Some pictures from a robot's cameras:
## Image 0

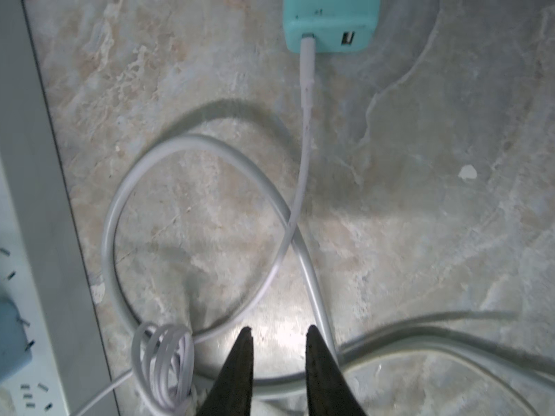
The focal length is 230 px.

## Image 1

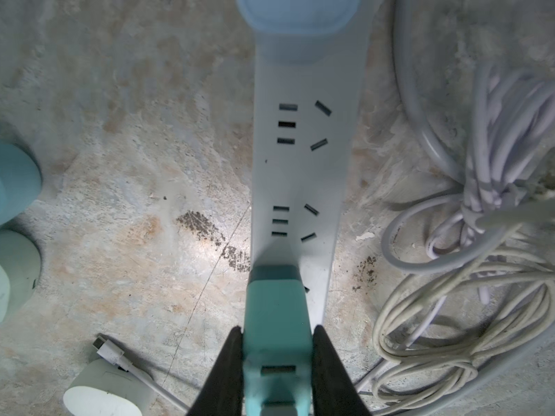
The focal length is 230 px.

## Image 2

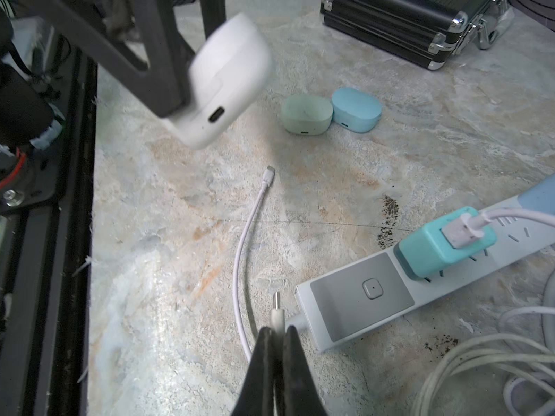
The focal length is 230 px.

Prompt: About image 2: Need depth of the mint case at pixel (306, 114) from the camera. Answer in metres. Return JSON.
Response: {"value_m": 0.261}

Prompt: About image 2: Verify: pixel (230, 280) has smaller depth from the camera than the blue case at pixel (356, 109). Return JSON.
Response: {"value": true}

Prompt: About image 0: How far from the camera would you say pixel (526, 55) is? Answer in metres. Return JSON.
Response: {"value_m": 0.114}

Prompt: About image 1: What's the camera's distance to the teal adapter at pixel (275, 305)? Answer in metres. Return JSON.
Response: {"value_m": 0.091}

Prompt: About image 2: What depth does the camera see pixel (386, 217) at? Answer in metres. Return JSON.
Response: {"value_m": 0.234}

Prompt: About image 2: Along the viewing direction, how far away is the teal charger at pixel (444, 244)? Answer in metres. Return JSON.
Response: {"value_m": 0.141}

